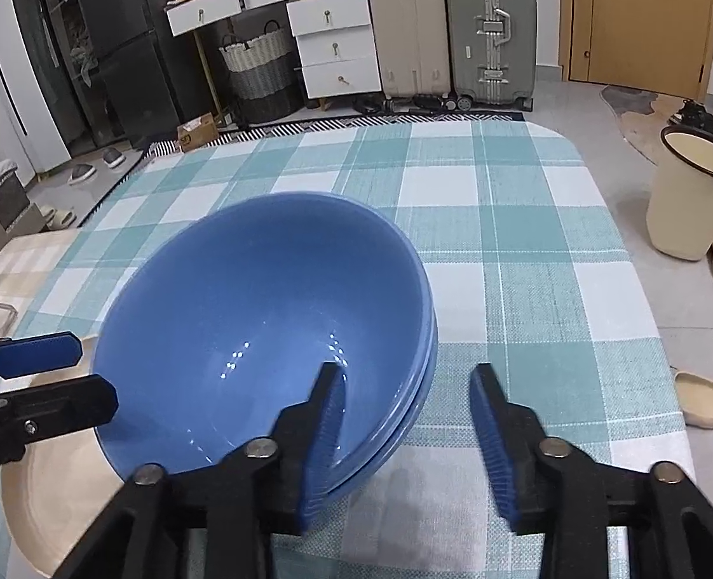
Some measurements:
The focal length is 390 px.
Estimate the true distance between the surface at 443,265 and the surface at 309,13.
The real-world distance between the surface at 443,265 and the surface at 309,13 is approximately 178 cm.
Estimate the true distance between the surface at 163,221 and the surface at 143,115.
The real-world distance between the surface at 163,221 and the surface at 143,115 is approximately 221 cm.
Estimate the true distance between the surface at 581,76 and the surface at 220,407.
The real-world distance between the surface at 581,76 and the surface at 220,407 is approximately 259 cm.
What's the depth to the surface at 143,115?
The depth at the surface at 143,115 is 210 cm.
I need to know which of the surface at 581,76 and the surface at 443,265 is farther from the camera.
When the surface at 581,76 and the surface at 443,265 are compared by camera distance, the farther is the surface at 581,76.
In this image, which is closer: the surface at 620,139 or the surface at 220,407?
The nearer to the camera, of the surface at 620,139 and the surface at 220,407, is the surface at 220,407.
